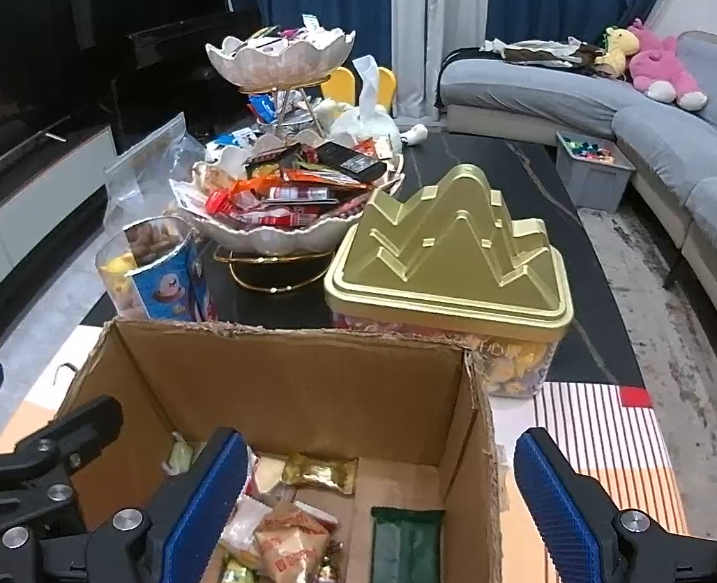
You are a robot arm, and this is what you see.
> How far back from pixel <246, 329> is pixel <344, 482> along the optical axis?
Approximately 6cm
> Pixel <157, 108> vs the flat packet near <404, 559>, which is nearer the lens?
The flat packet near <404, 559>
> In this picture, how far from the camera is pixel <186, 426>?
Approximately 33cm
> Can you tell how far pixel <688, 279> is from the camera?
Approximately 110cm
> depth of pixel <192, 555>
Approximately 8cm
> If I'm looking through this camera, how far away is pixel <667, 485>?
Approximately 28cm
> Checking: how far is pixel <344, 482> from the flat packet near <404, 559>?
Approximately 8cm
